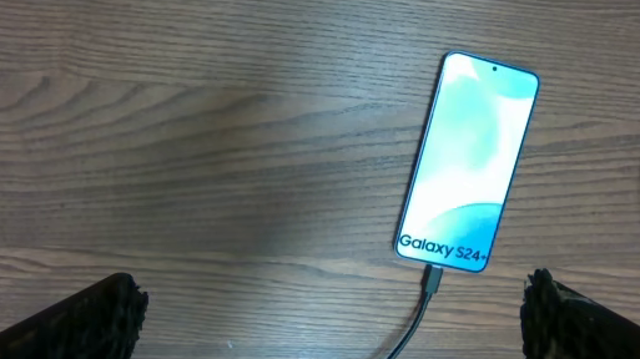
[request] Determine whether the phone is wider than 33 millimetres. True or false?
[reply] True.
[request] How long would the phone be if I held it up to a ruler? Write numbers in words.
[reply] One hundred fifty-eight millimetres.
